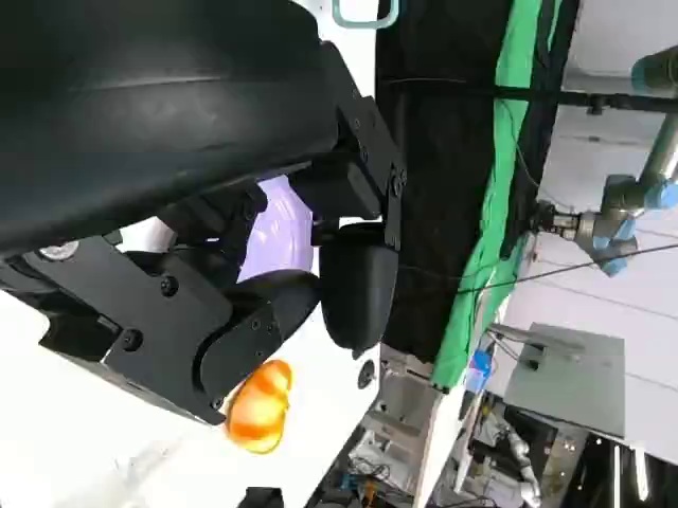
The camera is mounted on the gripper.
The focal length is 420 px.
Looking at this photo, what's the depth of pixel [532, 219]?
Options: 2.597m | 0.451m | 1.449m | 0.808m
1.449m
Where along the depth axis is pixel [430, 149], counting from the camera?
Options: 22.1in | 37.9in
37.9in
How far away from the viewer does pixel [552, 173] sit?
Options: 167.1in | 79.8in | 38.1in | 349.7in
79.8in
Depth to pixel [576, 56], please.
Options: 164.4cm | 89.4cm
164.4cm
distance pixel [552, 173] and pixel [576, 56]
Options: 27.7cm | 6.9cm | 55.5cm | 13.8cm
55.5cm
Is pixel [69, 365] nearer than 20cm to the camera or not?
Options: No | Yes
No
